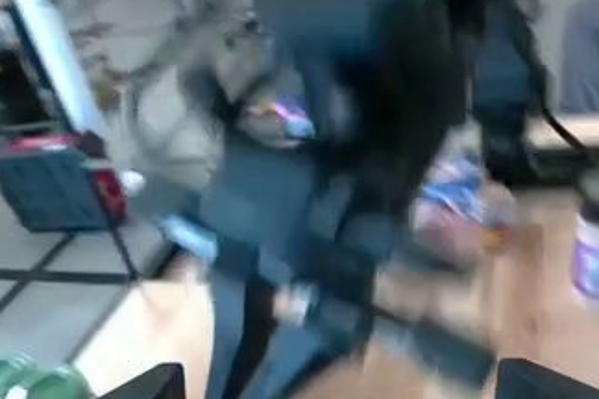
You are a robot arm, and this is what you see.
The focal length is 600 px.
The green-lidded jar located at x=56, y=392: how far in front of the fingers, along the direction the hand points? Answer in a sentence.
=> Only counting the approach direction, the green-lidded jar located at x=56, y=392 is forward of the fingertip plane by 203mm.
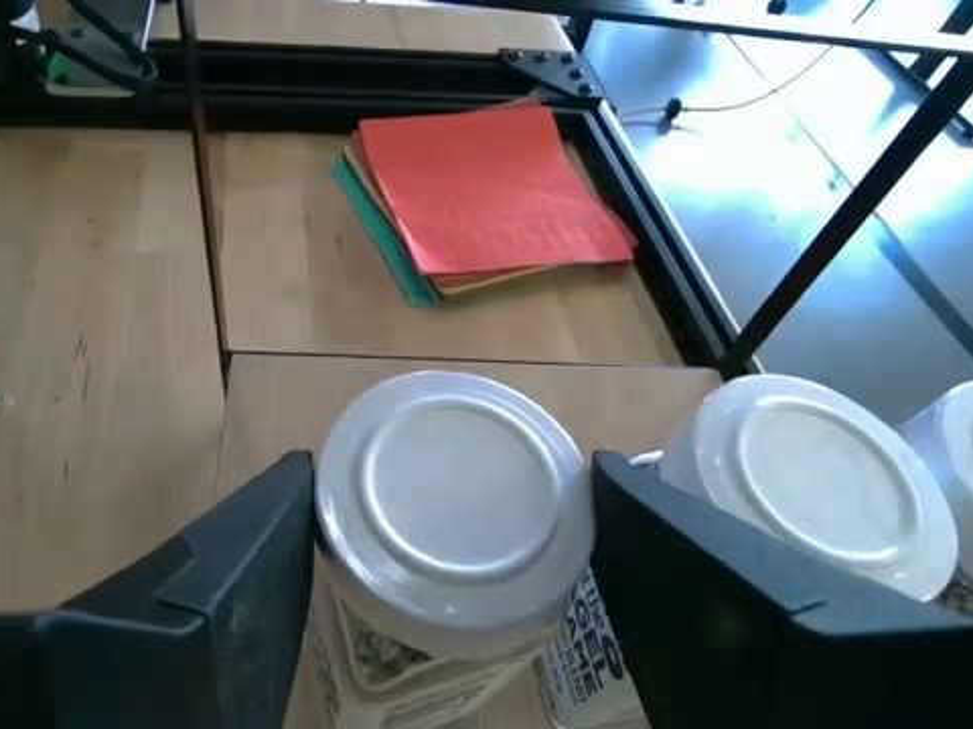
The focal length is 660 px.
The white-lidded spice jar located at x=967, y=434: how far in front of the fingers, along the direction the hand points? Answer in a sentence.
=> Only counting the approach direction, the white-lidded spice jar located at x=967, y=434 is forward of the fingertip plane by 13mm.
